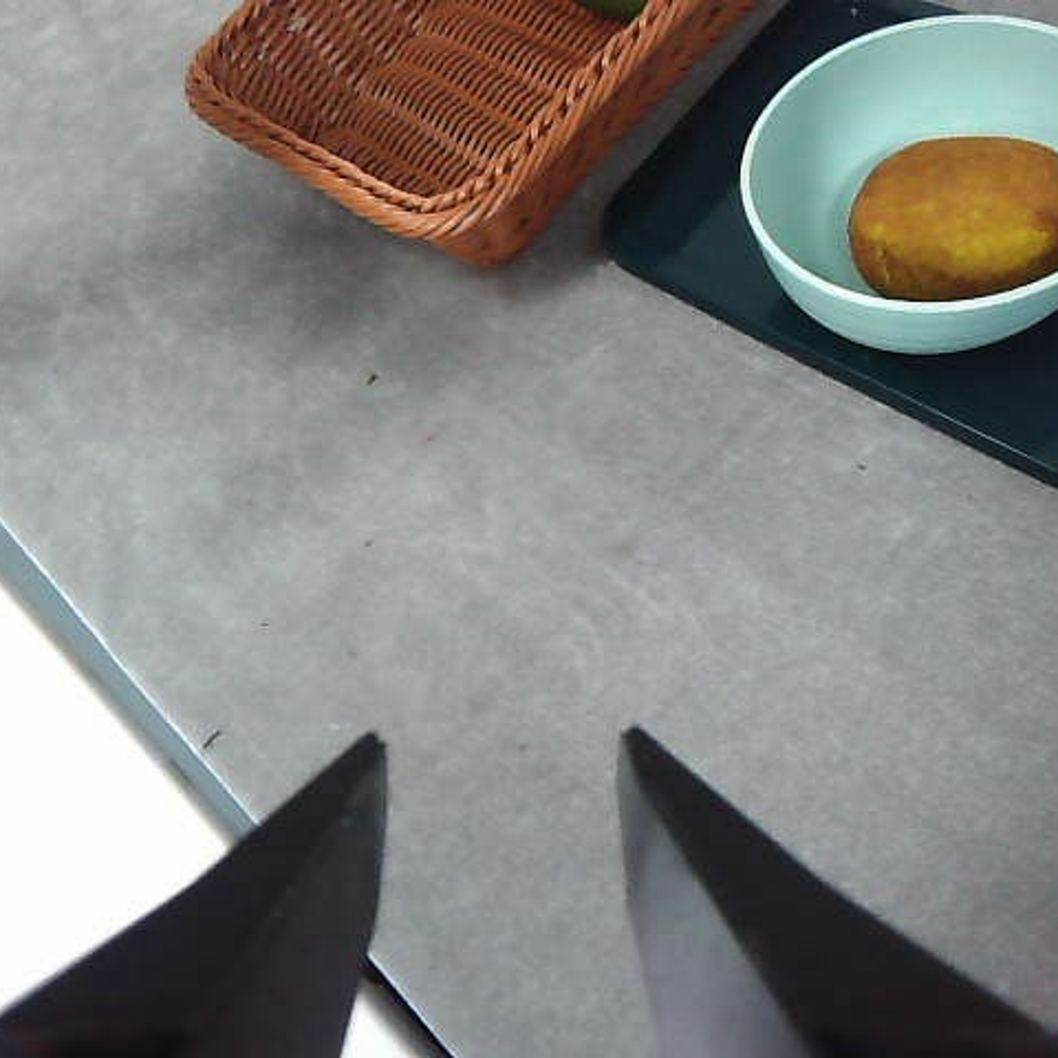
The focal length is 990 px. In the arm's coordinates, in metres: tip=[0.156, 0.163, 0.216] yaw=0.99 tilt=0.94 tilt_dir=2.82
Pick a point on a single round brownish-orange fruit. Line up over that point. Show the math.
Single round brownish-orange fruit: at (966, 212)
Spot straight below the gripper: (724, 959)
Error right in the image ≈ 0.104 m
Error up in the image ≈ 0.203 m
Image right, in the arm's axes = (cos(yaw), sin(yaw)) = (cos(0.99), sin(0.99)) = (0.549, 0.836)
Image up, in the arm's axes = (-sin(yaw), cos(yaw)) = (-0.836, 0.549)
Move = error right × image right + error up × image up = 0.104 × (0.549, 0.836) + 0.203 × (-0.836, 0.549) = (-0.113, 0.198) m
New position = tip + move = (0.156, 0.163) + (-0.113, 0.198) = (0.043, 0.361) m
Distance to move = √((-0.113)² + 0.198²) = 0.228 m
Lined up already (within 0.02 m)? 0.228 ≥ 0.02, so no
